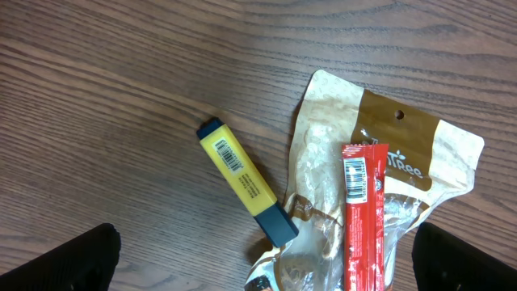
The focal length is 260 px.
Operator: Test: the yellow highlighter seen at (x=220, y=144) width greater than 6 cm? True or false?
Robot: False
Operator: How long is the yellow highlighter seen at (x=220, y=144)? [cm] Roughly is fine.
Robot: Approx. 12 cm
Operator: Compute the depth of the snack pouch seen at (x=347, y=115) in camera coordinates. [cm] Roughly is fine.
Robot: Approx. 20 cm
